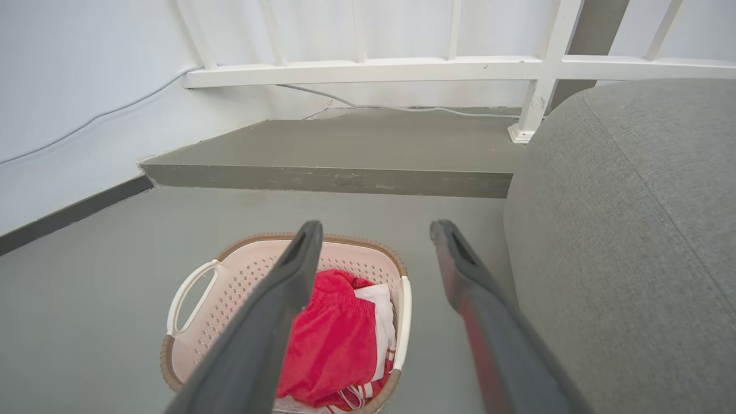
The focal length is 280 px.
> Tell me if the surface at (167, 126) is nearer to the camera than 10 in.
No
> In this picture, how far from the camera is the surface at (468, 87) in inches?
Approximately 32.6 in
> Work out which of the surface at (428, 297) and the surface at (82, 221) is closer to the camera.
The surface at (428, 297)
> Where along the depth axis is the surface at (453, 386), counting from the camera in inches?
Approximately 15.1 in
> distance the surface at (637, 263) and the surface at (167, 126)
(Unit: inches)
Approximately 37.4 in
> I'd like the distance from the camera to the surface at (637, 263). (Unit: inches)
Approximately 7.4 in
